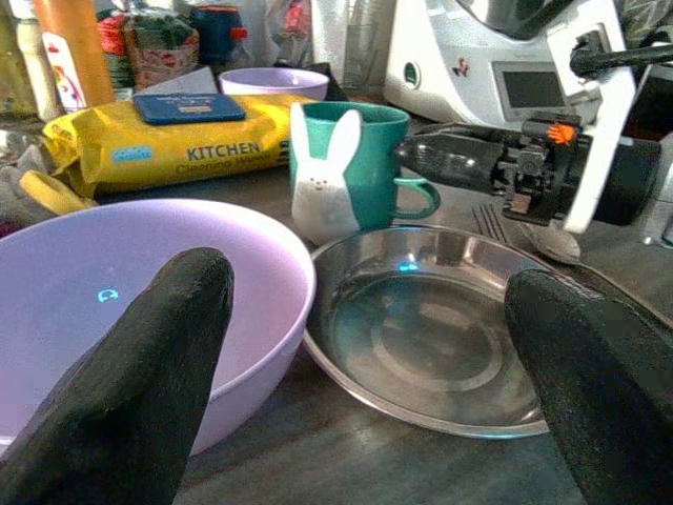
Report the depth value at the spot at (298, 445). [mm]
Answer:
around 182 millimetres
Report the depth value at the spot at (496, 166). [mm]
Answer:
around 238 millimetres
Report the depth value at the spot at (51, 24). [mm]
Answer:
around 413 millimetres
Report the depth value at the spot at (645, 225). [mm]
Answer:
around 233 millimetres
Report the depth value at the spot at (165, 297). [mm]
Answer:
around 74 millimetres
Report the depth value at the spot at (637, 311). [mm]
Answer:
around 276 millimetres
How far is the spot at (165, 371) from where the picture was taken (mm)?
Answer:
around 66 millimetres
